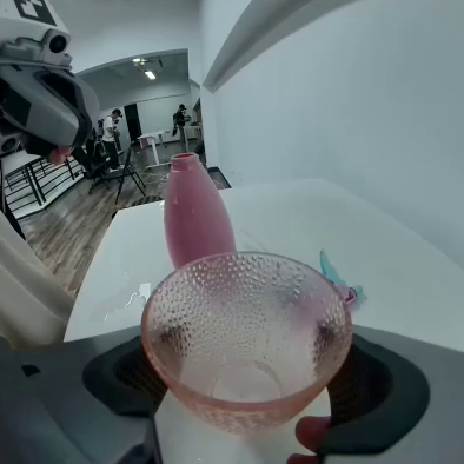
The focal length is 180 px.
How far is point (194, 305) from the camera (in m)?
0.091
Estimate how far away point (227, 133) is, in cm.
200.5
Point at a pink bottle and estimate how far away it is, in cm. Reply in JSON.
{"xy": [196, 217], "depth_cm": 17.5}
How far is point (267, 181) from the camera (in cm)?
116.3
